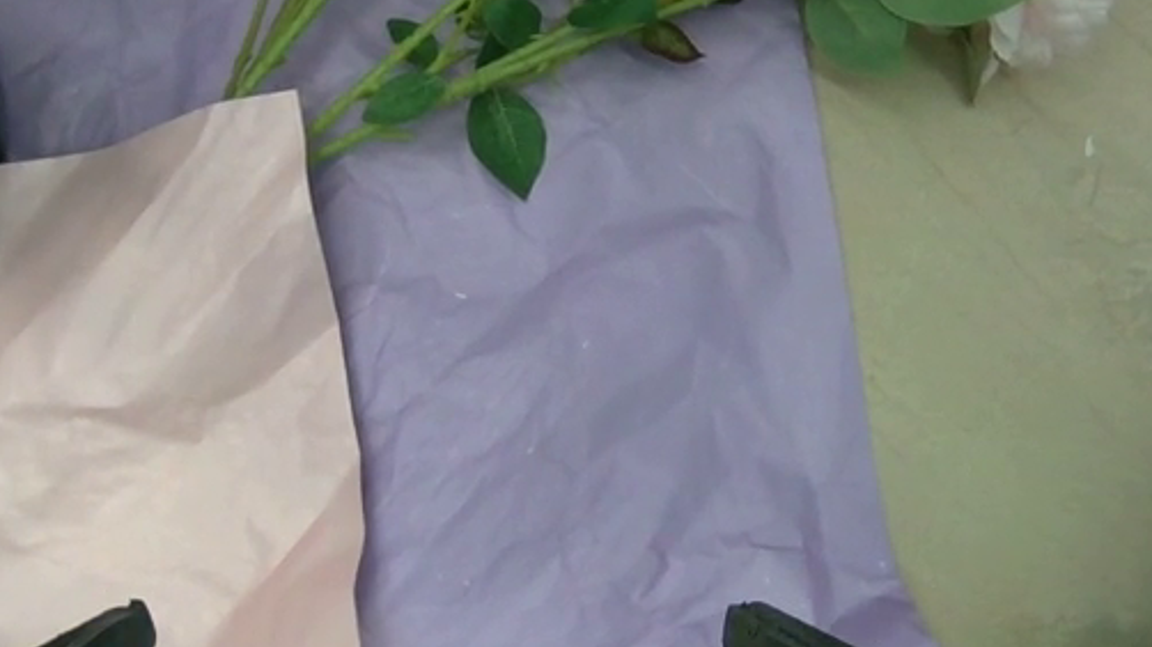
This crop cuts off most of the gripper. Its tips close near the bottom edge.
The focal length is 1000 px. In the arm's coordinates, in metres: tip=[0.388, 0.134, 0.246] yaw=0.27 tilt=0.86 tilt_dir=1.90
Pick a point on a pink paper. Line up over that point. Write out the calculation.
Pink paper: at (47, 418)
Where the gripper would land: (478, 549)
Offset right in the image ≈ -0.167 m
Offset up in the image ≈ 0.050 m
Image right, in the arm's axes = (cos(yaw), sin(yaw)) = (cos(0.27), sin(0.27)) = (0.964, 0.267)
Image up, in the arm's axes = (-sin(yaw), cos(yaw)) = (-0.267, 0.964)
Move = offset right × image right + offset up × image up = -0.167 × (0.964, 0.267) + 0.050 × (-0.267, 0.964) = (-0.174, 0.004) m
Goal = tip + move = (0.388, 0.134) + (-0.174, 0.004) = (0.214, 0.138) m
Length of the move = √((-0.174)² + 0.004²) = 0.174 m
Lined up already (within 0.02 m)? 0.174 ≥ 0.02, so no
